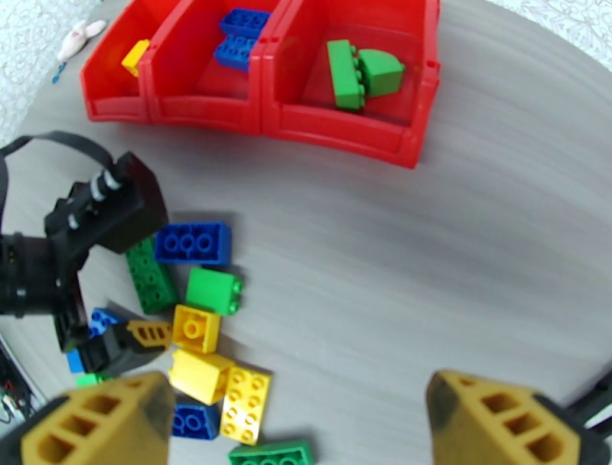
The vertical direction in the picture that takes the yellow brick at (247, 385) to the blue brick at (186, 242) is up.
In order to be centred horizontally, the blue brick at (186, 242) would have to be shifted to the right.
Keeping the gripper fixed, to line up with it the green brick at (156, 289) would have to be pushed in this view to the right.
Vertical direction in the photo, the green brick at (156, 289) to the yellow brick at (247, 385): down.
